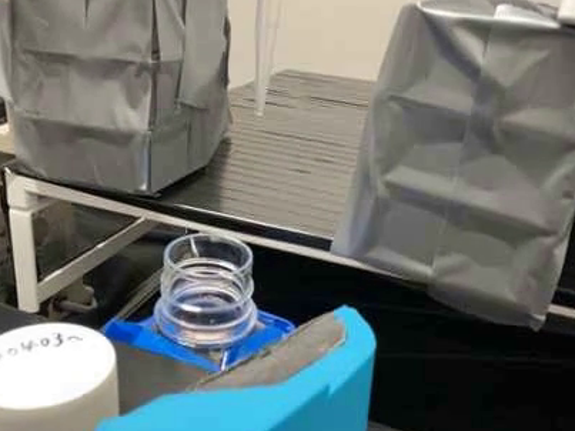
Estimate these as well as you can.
Estimate the camera's range to the white cap @ [39, 381]. Measure in centimeters. No need to be exact. Digits only.

16

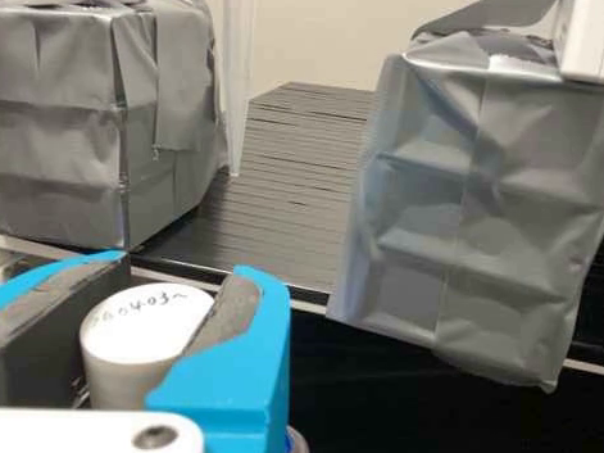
Estimate the camera's range to the surface at [17, 245]. Measure in centimeters. No need to be exact. Digits only.

31

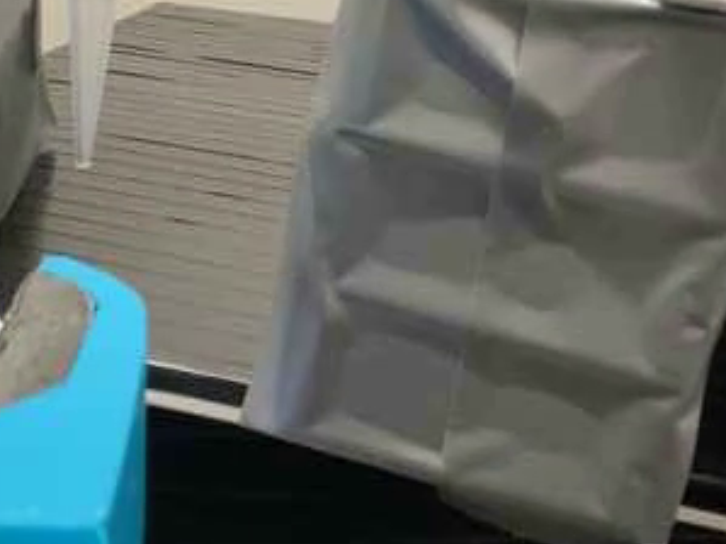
Estimate the camera's range to the surface at [418, 414]. Measure in centimeters. No need to be exact. Digits only.

24

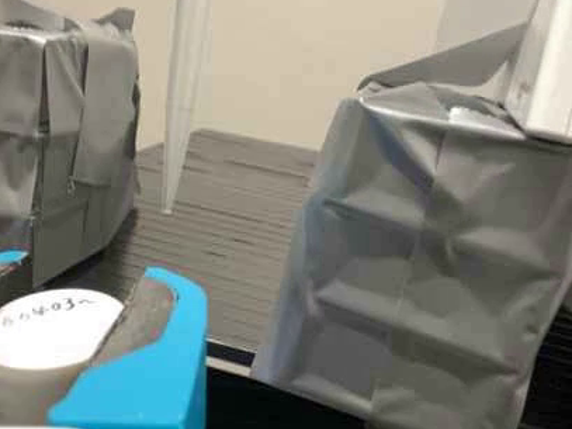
Estimate the camera's range to the surface at [495, 237]. Measure in centimeters. No need to be exact. Digits only.

20

